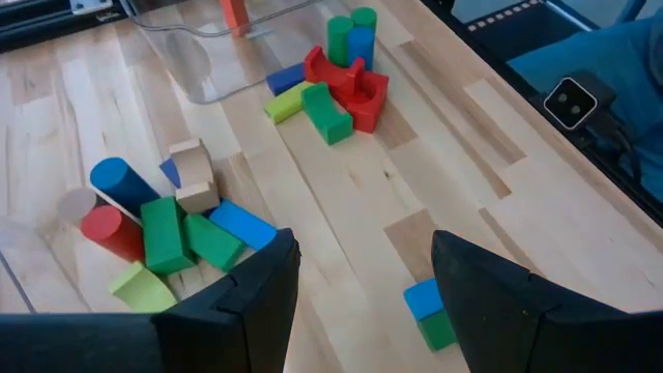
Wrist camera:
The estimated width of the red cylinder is 2.8 cm.
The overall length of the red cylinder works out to 4.9 cm.
